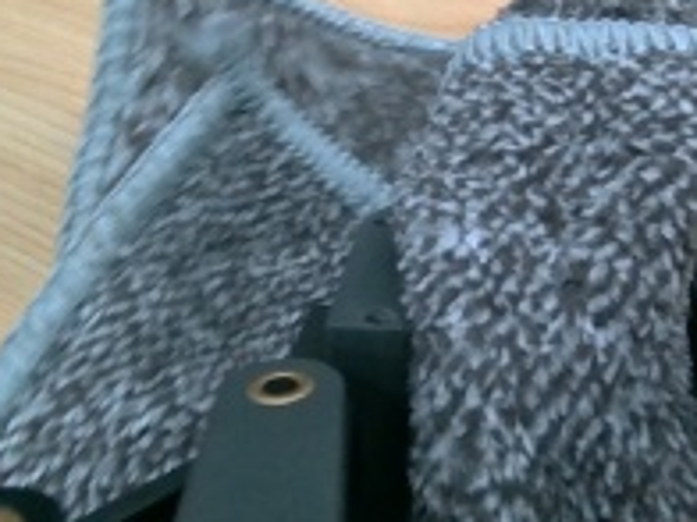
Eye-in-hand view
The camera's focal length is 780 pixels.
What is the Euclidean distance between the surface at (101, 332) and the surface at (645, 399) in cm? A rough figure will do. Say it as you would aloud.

seven centimetres

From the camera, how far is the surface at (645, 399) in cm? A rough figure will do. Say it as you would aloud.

seven centimetres

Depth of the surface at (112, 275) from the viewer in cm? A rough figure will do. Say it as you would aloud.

eleven centimetres

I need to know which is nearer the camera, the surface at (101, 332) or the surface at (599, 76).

the surface at (599, 76)

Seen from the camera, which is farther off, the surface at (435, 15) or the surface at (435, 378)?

the surface at (435, 15)

